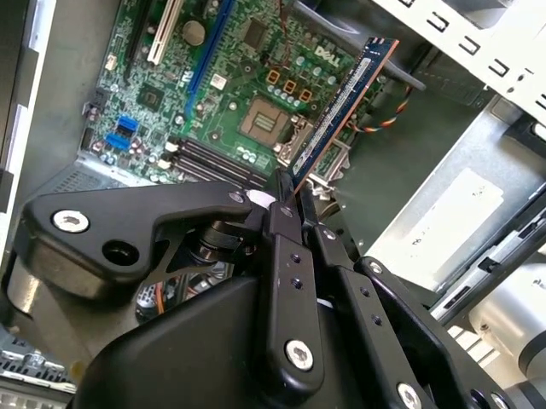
### How far does the processor chip at x=264, y=123 lie from the point of view of this shot in inches? Just the number.
14

### Could a parallel gripper set to 0.75 inches close around the processor chip at x=264, y=123? Return a boolean.
false

